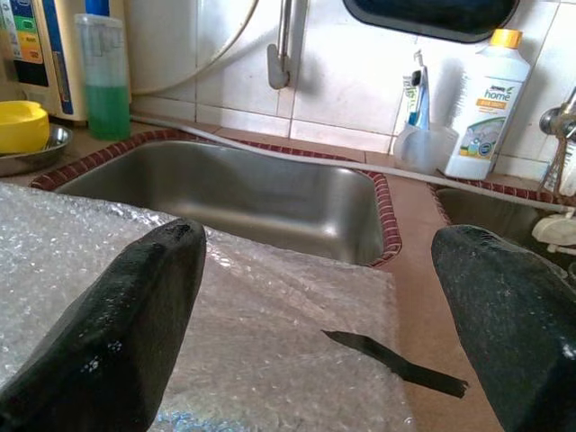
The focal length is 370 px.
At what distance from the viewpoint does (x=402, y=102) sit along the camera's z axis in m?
0.65

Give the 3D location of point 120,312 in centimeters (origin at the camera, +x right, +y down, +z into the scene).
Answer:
(-2.8, 1.7, 5.9)

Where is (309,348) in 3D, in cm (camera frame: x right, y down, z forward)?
(1.3, 8.9, 23.1)

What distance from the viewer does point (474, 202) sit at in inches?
23.40

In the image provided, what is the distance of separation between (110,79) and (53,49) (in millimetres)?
90

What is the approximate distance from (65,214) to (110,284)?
11.91 inches

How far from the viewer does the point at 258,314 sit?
24.8 centimetres

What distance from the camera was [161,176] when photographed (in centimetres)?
65.2

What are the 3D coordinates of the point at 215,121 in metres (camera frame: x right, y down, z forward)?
(-0.147, -0.177, 0.723)

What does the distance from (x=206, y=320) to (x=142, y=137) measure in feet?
1.54

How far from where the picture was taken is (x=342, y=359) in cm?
22.7

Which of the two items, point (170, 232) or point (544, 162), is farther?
point (544, 162)

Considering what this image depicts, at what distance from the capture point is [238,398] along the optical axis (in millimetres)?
197

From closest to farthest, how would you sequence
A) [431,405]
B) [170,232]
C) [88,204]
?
[170,232] < [431,405] < [88,204]

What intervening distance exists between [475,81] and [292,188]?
342mm

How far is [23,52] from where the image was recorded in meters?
0.53

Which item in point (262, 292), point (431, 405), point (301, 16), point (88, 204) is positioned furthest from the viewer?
point (301, 16)

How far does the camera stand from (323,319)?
0.25 meters

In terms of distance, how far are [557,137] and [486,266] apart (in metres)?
0.68

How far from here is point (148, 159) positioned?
0.62 metres

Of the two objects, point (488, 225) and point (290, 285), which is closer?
point (290, 285)

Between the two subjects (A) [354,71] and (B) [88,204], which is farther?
(A) [354,71]

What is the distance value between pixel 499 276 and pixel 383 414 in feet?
0.54
